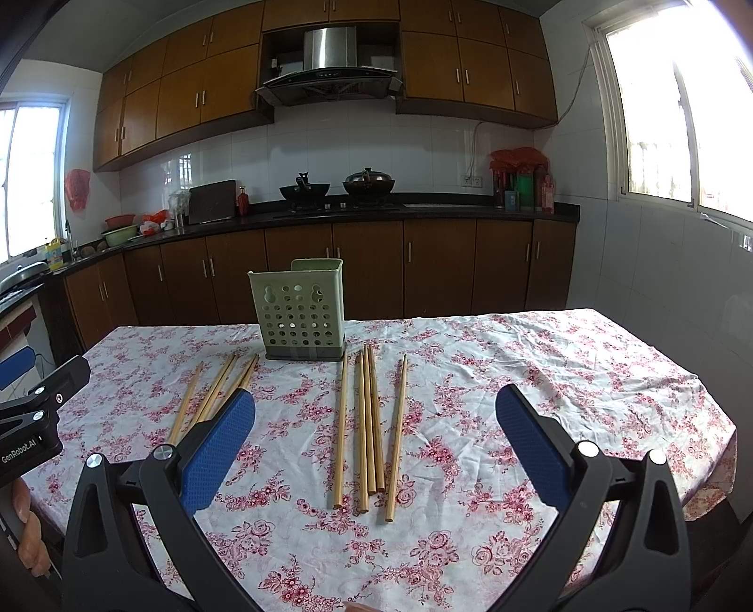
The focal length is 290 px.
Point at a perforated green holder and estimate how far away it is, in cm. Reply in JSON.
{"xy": [299, 304], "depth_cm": 40.3}
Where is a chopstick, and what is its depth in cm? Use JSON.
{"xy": [404, 377], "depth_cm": 38.3}
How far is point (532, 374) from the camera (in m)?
0.367
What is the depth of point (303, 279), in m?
0.385
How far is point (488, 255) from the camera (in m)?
1.592
